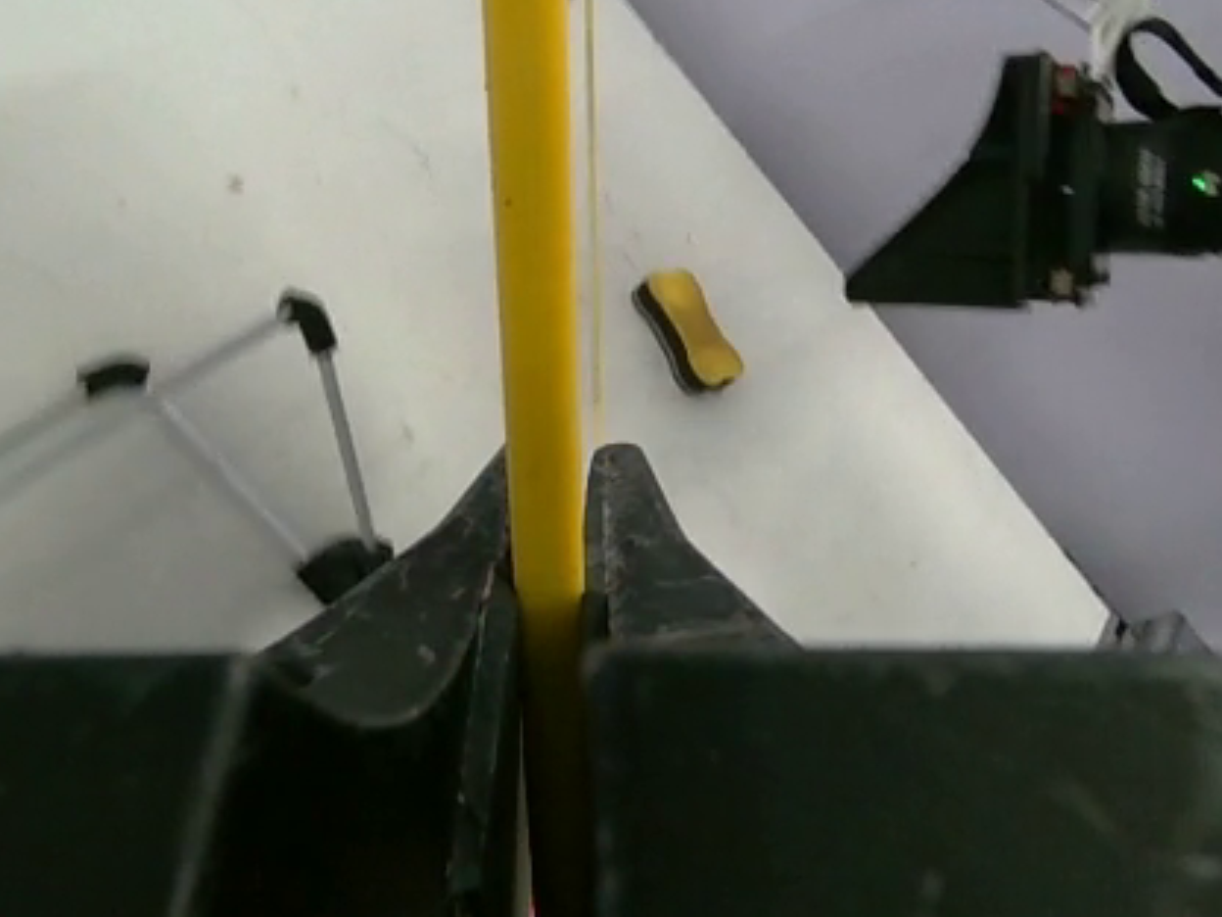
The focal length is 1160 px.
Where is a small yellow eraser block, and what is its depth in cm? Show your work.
Pixel: (671, 298)
Edge pixels: (655, 272), (718, 388)
Size in the image = √((718 − 655)² + (388 − 272)²) = 132 px
Physical size ≈ 7.3 cm
Distance = focal length × physical size ÷ size in the image = 1160 × 7.3 ÷ 132 = 64.2 cm
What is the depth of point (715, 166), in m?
0.777
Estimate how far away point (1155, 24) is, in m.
0.477
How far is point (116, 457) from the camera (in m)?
0.415
